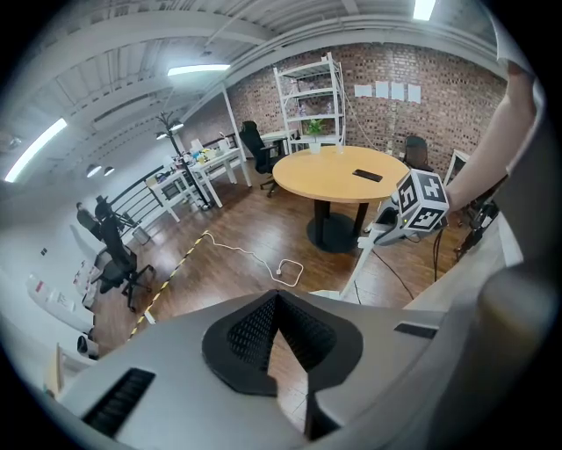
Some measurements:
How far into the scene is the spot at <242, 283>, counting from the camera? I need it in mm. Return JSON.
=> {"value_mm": 1097}
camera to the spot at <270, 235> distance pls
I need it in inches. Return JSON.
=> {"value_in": 57.7}
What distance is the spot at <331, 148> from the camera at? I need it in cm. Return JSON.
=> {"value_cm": 110.5}
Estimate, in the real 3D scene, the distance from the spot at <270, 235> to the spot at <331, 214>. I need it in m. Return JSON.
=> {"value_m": 0.764}
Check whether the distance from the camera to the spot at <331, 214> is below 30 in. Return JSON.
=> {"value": false}
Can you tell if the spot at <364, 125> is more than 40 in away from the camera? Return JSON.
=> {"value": true}
